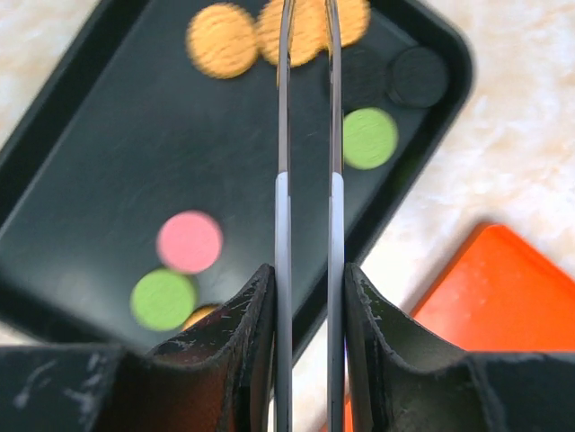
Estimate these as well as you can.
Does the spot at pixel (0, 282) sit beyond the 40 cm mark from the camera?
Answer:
nope
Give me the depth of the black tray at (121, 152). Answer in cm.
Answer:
29.0 cm
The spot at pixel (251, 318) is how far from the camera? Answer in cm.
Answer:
9.3 cm
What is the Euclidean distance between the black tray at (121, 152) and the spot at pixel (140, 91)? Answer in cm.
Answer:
4.6 cm
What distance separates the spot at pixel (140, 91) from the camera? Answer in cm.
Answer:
28.7 cm
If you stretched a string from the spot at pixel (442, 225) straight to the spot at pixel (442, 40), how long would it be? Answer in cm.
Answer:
13.9 cm
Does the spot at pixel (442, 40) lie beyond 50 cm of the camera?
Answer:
nope
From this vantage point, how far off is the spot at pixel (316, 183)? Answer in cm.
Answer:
29.6 cm
